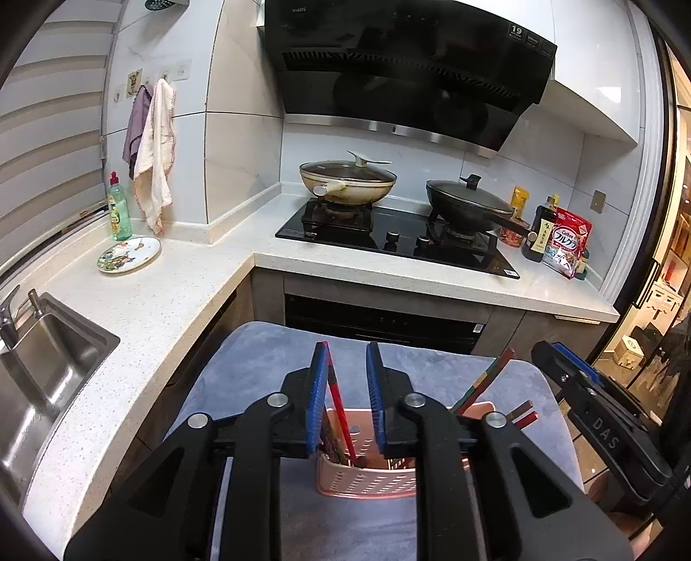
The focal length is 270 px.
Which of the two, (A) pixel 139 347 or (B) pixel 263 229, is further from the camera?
(B) pixel 263 229

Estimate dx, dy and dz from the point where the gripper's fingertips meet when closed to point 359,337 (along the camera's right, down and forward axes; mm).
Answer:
(38, 135, 645)

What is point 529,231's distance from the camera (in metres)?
0.50

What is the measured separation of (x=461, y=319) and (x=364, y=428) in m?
0.55

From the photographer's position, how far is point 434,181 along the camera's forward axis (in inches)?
33.37

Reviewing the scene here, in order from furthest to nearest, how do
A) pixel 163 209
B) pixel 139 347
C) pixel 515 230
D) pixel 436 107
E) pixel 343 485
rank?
pixel 436 107
pixel 163 209
pixel 515 230
pixel 139 347
pixel 343 485

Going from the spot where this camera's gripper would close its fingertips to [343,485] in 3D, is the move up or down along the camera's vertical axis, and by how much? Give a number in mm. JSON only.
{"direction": "down", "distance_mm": 191}

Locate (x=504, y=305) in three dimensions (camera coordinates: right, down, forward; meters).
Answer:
(0.438, 0.070, 0.645)

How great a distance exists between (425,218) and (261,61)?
34.67 inches

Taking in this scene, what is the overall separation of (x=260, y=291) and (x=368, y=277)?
310 millimetres

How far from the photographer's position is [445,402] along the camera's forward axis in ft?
1.33

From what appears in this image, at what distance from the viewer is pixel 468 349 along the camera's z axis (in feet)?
2.50

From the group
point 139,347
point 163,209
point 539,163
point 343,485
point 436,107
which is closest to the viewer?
point 343,485

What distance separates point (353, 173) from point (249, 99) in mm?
421

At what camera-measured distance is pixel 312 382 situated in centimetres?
9.1

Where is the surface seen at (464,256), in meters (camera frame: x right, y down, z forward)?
(0.372, -0.073, 0.776)

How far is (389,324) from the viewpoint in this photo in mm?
738

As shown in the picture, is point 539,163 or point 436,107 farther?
point 539,163

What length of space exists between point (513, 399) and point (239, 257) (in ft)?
2.27

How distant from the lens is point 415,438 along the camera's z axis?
6.8 centimetres

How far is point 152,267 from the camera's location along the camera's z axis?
53.0cm

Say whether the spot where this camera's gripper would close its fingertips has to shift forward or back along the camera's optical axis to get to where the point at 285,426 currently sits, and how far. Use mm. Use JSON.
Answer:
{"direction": "back", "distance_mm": 60}

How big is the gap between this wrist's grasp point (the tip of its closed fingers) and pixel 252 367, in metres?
0.35

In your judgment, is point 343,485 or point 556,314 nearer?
point 343,485

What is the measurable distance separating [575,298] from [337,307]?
0.82 m

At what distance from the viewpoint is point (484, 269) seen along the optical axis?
726mm

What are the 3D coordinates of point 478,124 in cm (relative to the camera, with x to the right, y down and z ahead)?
(50.4, -59.4, 79.6)
